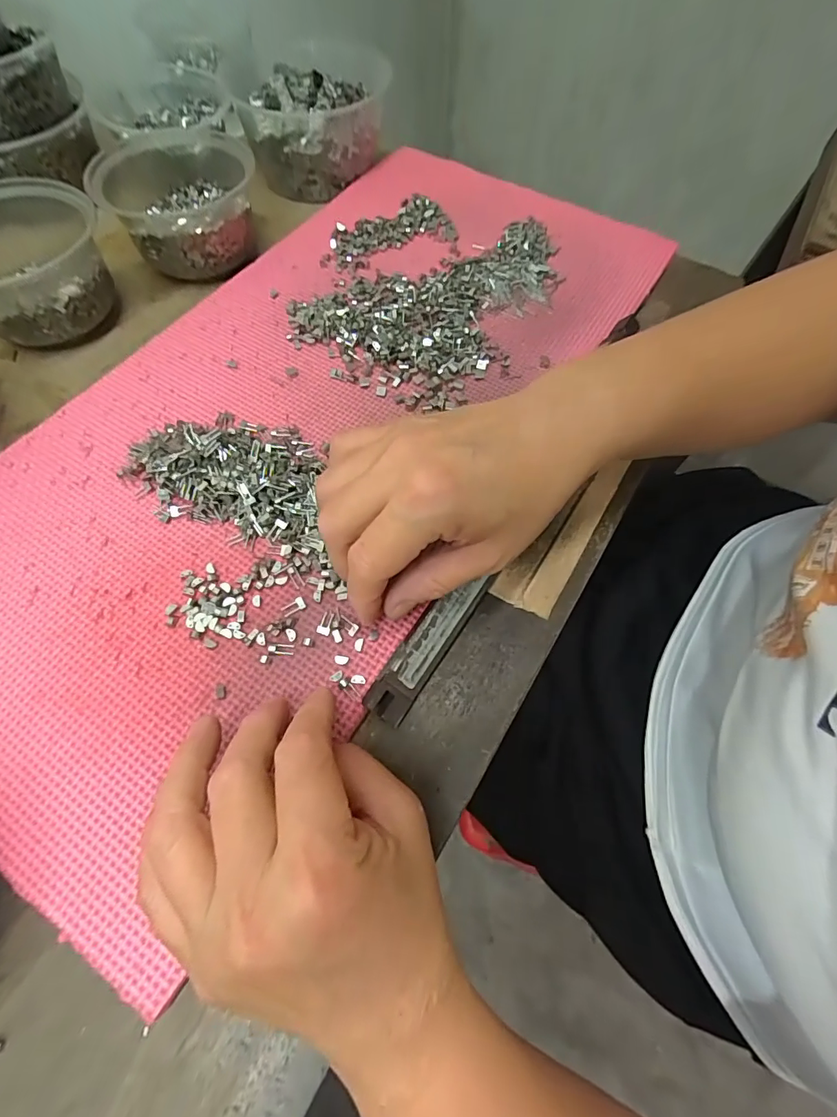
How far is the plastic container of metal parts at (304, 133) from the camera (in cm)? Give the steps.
Edges: (313, 39), (313, 204)
Real span ≈ 14.2 cm
Apparent span = 204 - 39 = 165 px
Focal length ≈ 470 px
Depth = focal length · real span / apparent span = 470 · 14.2 / 165 = 40.4 cm
